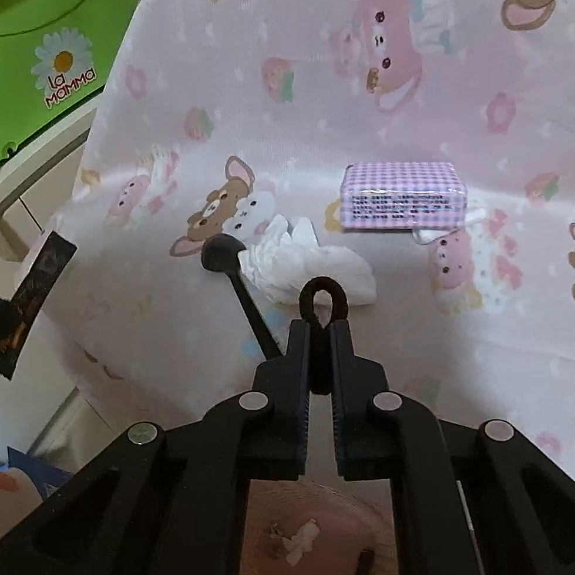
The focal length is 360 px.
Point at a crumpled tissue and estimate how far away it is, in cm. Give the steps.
Pixel: (308, 265)
Opposite edges: (288, 305), (330, 245)
Size in the image = √((330 − 288)² + (305 − 245)²) = 73 px
Real size ≈ 4.2 cm
Depth = focal length × real size / size in the image = 360 × 4.2 / 73 = 20.7 cm
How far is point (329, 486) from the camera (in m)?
0.13
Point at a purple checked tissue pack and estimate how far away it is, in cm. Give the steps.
Pixel: (402, 194)
Opposite edges: (341, 195), (466, 196)
Size in the image = √((466 − 341)² + (196 − 195)²) = 125 px
Real size ≈ 7.1 cm
Depth = focal length × real size / size in the image = 360 × 7.1 / 125 = 20.4 cm
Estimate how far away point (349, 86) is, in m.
0.22
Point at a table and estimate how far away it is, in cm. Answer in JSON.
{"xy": [437, 106], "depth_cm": 20.8}
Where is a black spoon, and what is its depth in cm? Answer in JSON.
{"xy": [240, 288], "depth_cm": 20.4}
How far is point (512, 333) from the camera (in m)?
0.16
